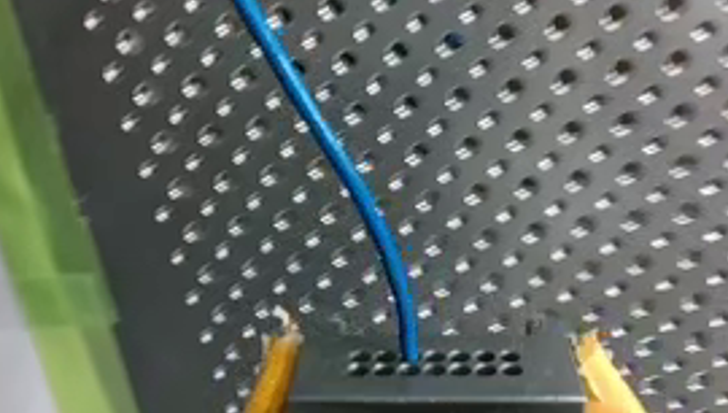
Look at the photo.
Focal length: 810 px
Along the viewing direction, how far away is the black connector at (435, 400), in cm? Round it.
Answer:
It's roughly 11 cm from the lens.
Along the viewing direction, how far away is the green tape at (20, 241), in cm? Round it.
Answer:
36 cm, roughly.
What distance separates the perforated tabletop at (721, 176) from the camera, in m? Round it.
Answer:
0.31 m, roughly.
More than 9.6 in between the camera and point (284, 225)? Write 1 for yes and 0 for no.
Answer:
1
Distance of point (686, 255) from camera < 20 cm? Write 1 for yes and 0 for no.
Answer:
0
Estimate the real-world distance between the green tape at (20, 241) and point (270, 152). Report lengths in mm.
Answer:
Straight line: 121 mm.
